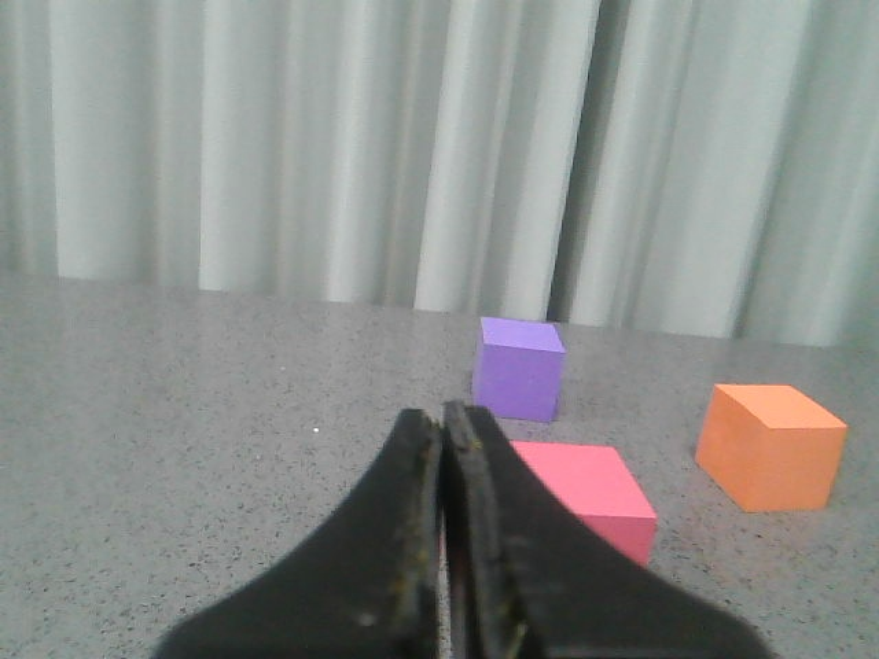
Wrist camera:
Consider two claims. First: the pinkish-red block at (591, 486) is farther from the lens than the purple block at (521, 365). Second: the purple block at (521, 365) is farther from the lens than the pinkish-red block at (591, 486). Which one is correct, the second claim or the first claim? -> the second claim
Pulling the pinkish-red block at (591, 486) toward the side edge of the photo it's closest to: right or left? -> right
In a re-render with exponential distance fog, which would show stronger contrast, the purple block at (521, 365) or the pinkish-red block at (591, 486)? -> the pinkish-red block
